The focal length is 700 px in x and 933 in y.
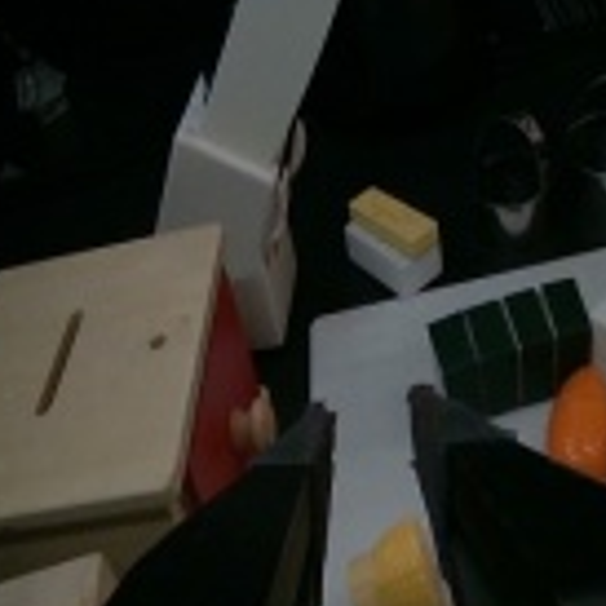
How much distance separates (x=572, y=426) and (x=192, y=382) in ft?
0.61

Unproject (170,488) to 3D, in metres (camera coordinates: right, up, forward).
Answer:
(-0.053, -0.057, 0.287)

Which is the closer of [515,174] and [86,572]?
[86,572]

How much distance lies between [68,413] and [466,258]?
28.4cm

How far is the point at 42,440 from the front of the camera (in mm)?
321

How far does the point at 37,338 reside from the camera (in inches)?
14.60

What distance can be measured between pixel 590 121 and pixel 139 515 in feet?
1.22

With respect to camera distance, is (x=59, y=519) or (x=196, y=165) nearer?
(x=59, y=519)

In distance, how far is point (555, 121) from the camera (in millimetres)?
562

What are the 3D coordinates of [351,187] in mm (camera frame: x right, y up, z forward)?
(41, 72, 579)

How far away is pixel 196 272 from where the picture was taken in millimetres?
373

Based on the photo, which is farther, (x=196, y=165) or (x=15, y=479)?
(x=196, y=165)

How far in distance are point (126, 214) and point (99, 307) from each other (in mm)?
281

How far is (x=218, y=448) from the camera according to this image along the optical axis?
345 mm

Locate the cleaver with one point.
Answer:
(272,37)

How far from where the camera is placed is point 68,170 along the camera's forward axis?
723 mm

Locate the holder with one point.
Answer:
(218,179)

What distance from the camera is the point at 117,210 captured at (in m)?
0.65

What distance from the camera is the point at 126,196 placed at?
2.180ft
